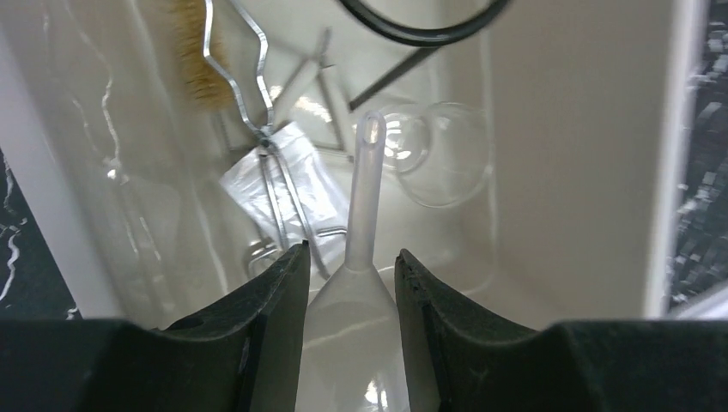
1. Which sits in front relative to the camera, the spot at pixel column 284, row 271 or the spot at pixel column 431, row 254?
The spot at pixel column 284, row 271.
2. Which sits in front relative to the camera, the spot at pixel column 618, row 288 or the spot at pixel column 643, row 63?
The spot at pixel column 643, row 63.
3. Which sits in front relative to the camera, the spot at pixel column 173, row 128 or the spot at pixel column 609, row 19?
The spot at pixel column 609, row 19.
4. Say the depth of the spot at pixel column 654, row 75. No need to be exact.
Approx. 14cm.
